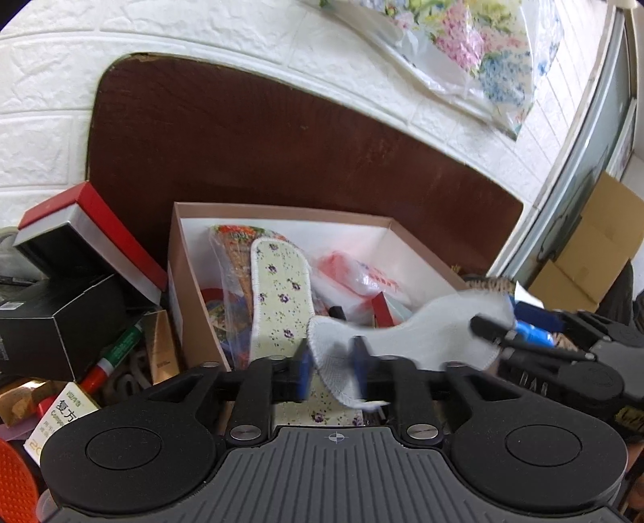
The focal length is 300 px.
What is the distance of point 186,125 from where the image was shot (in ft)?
0.742

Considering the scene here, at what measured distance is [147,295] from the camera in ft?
0.775

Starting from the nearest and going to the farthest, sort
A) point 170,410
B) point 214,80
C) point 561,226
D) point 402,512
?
point 402,512 < point 170,410 < point 214,80 < point 561,226

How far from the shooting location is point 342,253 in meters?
0.384

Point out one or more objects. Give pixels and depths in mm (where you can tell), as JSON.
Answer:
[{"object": "grey-white insole", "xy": [423, 334]}, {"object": "floral insole", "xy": [278, 297], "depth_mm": 240}, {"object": "marker", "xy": [112, 357], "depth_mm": 199}, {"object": "open brown box", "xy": [188, 305], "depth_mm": 193}, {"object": "orange disc", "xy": [15, 478]}]

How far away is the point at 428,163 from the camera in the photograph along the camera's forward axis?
40.9cm

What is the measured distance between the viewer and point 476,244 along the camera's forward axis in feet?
2.091

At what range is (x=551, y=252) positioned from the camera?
47.28 inches

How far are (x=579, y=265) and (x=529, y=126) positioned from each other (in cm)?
92.5

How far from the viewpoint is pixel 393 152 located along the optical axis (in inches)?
14.39

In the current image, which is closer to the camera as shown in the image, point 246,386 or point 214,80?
point 246,386

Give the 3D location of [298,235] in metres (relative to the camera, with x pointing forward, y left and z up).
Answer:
(0.352, 0.041, 0.043)

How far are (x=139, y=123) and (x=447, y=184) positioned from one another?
441mm

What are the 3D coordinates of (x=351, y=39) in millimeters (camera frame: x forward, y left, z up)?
(258, -20, 257)

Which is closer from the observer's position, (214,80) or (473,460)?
(473,460)

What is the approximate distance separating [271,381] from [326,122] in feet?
0.942

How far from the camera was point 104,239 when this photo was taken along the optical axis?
17.9 cm
